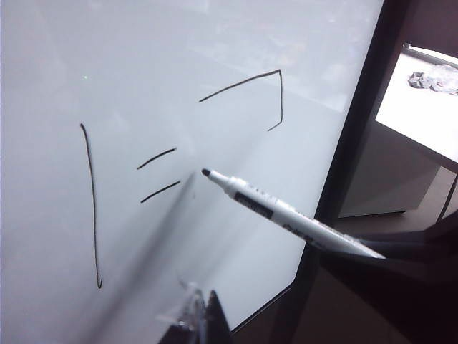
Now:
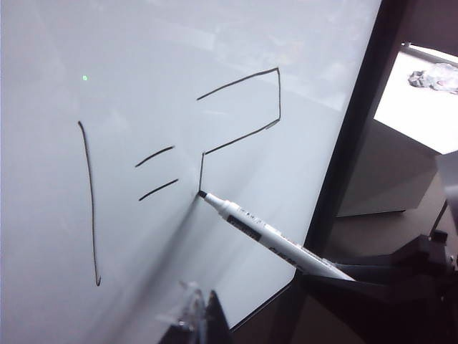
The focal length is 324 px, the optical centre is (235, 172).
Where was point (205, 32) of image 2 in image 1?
[206, 33]
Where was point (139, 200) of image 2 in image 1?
[140, 202]
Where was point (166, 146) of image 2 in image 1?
[168, 148]
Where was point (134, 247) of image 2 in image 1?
[136, 249]
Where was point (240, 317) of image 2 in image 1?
[240, 318]
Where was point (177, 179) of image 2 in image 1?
[179, 181]
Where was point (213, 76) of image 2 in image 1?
[215, 77]
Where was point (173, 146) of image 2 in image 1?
[175, 148]
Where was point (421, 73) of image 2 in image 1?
[421, 74]
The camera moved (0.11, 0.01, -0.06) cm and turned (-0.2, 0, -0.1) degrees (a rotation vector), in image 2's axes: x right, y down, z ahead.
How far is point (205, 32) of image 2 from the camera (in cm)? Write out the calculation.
Match in image 1: (206, 33)
Lens distortion: small
With the camera's turn undone = (206, 33) rotated by (0.2, 0, 0.1) degrees = (206, 32)
Disparity in x = 206 − 205 = 1 px, too small to triangulate
Estimated depth ≈ 18.8 cm
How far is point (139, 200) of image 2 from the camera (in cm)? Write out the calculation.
Match in image 1: (140, 202)
Lens distortion: small
With the camera's turn undone = (140, 202) rotated by (0.2, 0, 0.1) degrees = (140, 201)
Disparity in x = 140 − 139 = 1 px, too small to triangulate
Estimated depth ≈ 21.8 cm
